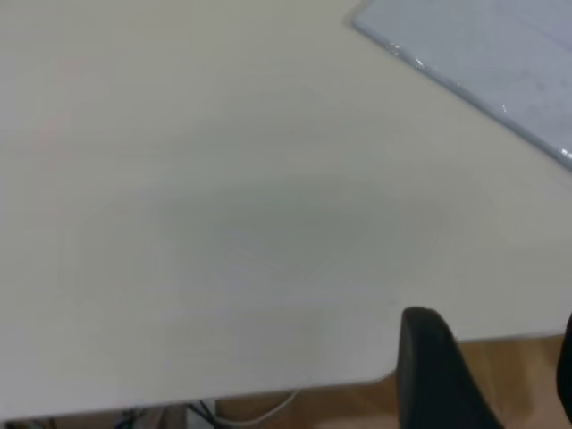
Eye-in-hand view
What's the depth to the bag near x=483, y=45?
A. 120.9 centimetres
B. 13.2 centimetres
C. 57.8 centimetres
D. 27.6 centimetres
C
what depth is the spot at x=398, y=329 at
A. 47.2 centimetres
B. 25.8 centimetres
A
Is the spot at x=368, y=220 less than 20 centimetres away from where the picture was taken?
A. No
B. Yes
A
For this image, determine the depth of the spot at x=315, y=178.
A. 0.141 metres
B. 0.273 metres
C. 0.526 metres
C
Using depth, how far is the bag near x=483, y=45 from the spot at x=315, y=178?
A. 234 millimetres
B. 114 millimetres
A
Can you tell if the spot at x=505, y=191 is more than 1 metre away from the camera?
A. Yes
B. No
B
